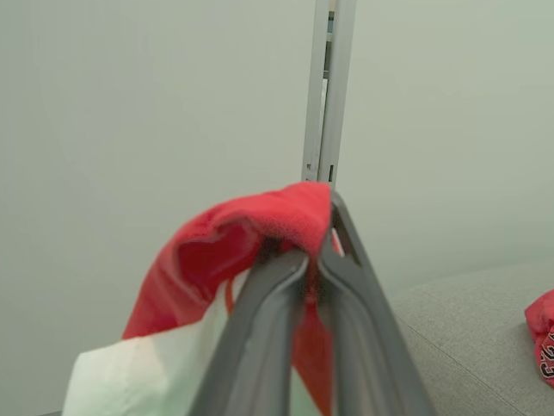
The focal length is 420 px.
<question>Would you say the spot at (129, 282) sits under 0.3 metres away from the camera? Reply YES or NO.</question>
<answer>NO.</answer>
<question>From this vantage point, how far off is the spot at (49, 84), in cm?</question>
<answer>Looks like 59.9 centimetres.</answer>
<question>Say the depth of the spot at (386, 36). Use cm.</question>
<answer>I'd say 80.9 centimetres.</answer>
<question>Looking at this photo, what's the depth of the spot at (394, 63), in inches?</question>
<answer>Approximately 32.8 inches.</answer>
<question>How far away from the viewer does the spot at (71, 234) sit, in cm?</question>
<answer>It's roughly 67.4 centimetres from the lens.</answer>
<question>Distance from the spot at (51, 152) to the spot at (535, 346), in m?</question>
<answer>Close to 0.710 metres.</answer>
